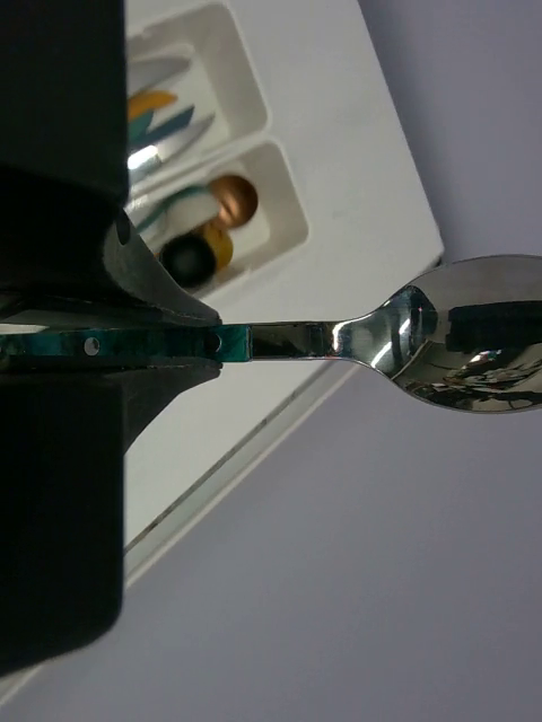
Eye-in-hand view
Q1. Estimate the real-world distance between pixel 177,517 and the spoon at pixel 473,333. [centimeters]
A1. roughly 42.0 cm

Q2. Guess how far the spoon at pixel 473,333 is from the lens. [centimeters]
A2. roughly 11.6 cm

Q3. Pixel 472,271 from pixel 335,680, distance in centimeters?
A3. roughly 29.3 cm

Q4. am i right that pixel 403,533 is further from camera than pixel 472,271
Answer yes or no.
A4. yes

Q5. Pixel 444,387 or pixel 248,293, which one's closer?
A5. pixel 444,387

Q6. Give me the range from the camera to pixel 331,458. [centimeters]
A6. roughly 45.3 cm

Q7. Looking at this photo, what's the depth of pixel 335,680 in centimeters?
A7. roughly 29.4 cm

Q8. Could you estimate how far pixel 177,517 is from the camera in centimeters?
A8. roughly 47.1 cm

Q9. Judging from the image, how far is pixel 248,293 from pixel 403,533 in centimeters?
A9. roughly 25.7 cm

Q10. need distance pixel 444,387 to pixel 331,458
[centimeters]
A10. roughly 34.2 cm

